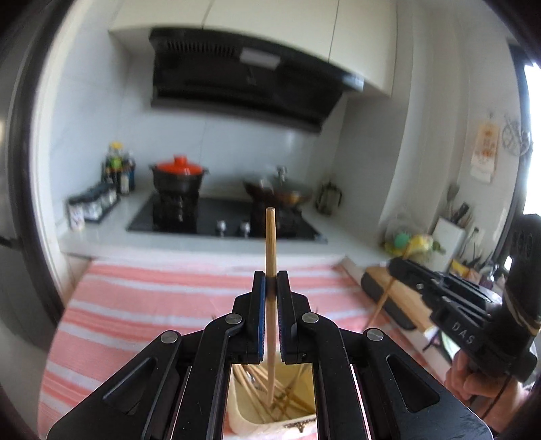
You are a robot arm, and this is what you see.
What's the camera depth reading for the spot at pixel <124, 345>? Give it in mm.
Approx. 283 mm.
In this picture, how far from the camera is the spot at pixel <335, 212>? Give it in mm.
Approx. 1169 mm.
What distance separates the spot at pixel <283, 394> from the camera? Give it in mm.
Approx. 240 mm.
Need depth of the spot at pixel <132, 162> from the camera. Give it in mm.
Approx. 833 mm.
